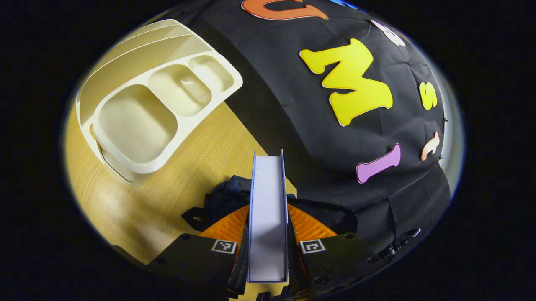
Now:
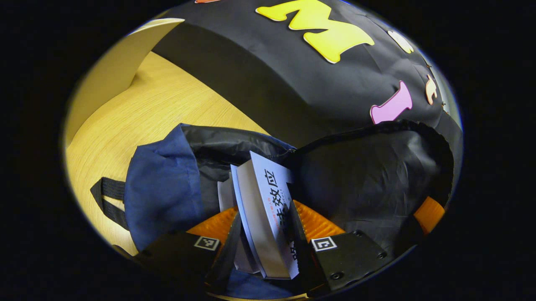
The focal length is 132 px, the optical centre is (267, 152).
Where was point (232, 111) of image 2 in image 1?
[255, 148]
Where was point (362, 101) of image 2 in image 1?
[354, 158]
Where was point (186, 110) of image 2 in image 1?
[227, 152]
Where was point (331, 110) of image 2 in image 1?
[326, 161]
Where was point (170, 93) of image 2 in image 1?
[215, 135]
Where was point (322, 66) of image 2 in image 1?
[332, 127]
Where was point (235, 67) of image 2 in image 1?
[266, 115]
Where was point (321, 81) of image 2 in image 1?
[327, 140]
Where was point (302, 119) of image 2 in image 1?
[303, 163]
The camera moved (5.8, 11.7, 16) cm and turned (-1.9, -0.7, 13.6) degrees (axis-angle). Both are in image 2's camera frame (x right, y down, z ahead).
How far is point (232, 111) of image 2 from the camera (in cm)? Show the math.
Same point in image 1: (255, 148)
Lens distortion: too large to triangulate
Depth by eye ≈ 37.8 cm
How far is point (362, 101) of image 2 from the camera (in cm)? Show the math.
Same point in image 1: (354, 158)
Lens distortion: too large to triangulate
Depth by eye ≈ 32.8 cm
